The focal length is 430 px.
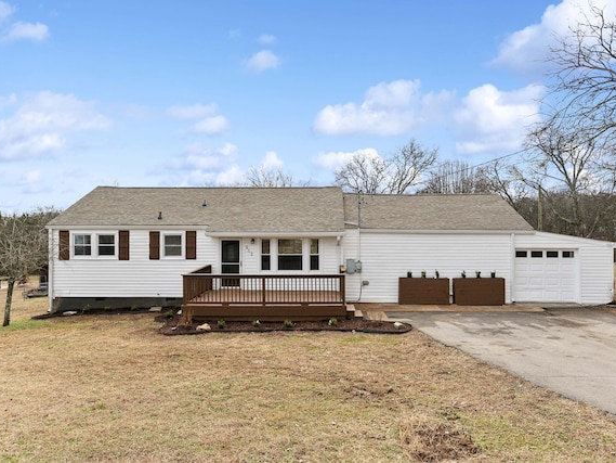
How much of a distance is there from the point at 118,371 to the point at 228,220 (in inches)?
325

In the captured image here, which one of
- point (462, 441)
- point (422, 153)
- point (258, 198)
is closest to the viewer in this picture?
point (462, 441)

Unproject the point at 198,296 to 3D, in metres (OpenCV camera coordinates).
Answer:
(-3.23, 1.92, 12.84)

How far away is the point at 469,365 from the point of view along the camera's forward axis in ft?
25.2

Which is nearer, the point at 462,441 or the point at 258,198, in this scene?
the point at 462,441

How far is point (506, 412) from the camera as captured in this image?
17.8 ft

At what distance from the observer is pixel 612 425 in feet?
16.1

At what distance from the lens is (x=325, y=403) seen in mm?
5875

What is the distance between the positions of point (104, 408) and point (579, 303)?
15518 mm

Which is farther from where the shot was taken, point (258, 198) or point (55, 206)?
point (55, 206)

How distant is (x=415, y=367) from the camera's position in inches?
304

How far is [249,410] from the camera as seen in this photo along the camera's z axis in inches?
223

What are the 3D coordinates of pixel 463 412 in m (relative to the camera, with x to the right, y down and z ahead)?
(1.99, 2.30, 5.45)

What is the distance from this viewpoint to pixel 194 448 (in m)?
4.54

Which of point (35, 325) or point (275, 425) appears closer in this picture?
point (275, 425)

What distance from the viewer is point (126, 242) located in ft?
50.0

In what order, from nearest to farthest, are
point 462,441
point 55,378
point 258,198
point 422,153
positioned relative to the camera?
point 462,441
point 55,378
point 258,198
point 422,153

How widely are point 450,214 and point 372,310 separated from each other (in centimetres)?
533

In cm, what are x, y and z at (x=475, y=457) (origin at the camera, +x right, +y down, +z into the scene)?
(166, 223, 423)

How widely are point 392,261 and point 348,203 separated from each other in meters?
3.57

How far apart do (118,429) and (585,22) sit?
1127 cm

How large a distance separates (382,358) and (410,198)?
1082cm

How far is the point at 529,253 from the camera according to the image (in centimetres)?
1542
